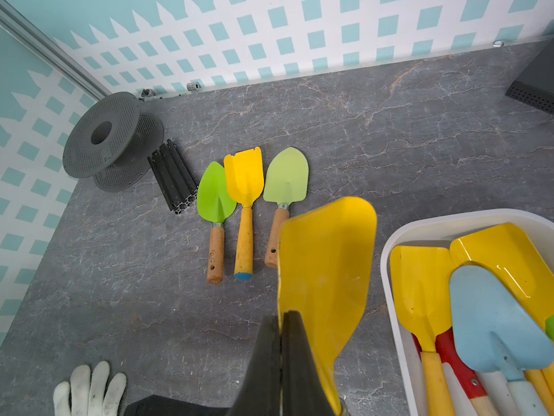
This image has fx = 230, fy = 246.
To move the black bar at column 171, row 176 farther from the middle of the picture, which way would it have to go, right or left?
Left.
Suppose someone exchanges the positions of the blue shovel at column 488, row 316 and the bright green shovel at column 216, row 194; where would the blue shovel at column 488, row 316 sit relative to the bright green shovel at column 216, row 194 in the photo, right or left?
Left.
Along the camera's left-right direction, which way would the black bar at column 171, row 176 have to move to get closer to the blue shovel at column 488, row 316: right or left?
Right.
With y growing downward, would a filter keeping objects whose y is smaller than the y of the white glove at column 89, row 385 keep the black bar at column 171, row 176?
Yes.
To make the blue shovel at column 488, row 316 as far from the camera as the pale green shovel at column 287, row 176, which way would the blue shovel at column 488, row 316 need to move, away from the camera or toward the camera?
Away from the camera.
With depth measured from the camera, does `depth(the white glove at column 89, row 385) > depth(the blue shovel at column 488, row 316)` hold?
Yes.
